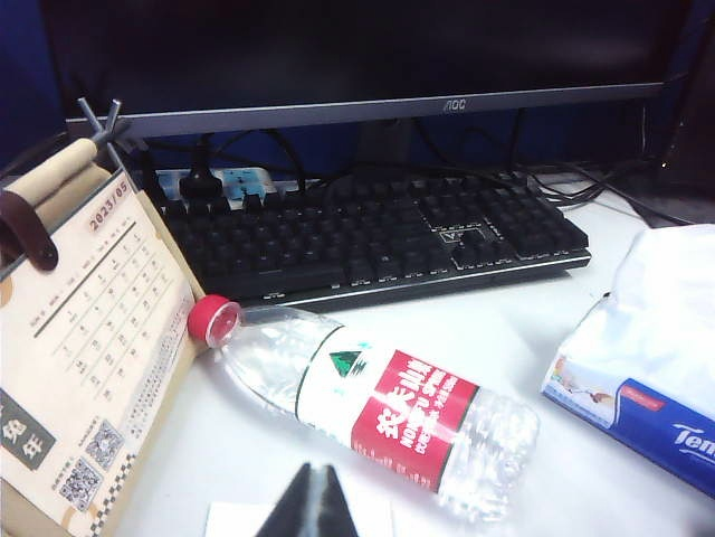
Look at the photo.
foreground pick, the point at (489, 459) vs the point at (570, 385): the point at (489, 459)
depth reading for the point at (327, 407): 28.5 cm
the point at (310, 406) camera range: 29.0 cm
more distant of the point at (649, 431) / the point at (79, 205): the point at (649, 431)
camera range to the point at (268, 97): 37.8 cm
